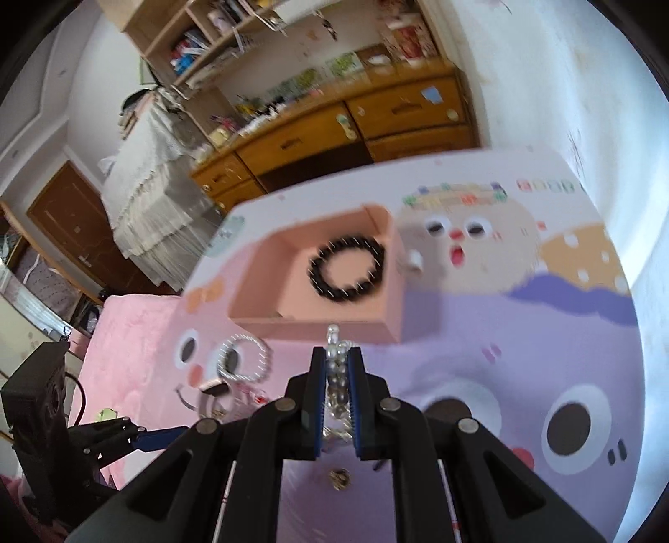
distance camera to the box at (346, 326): 193 millimetres
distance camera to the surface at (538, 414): 121 millimetres
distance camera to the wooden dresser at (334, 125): 690 millimetres
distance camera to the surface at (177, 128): 944 millimetres
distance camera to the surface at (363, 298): 247 millimetres
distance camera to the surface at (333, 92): 661 millimetres
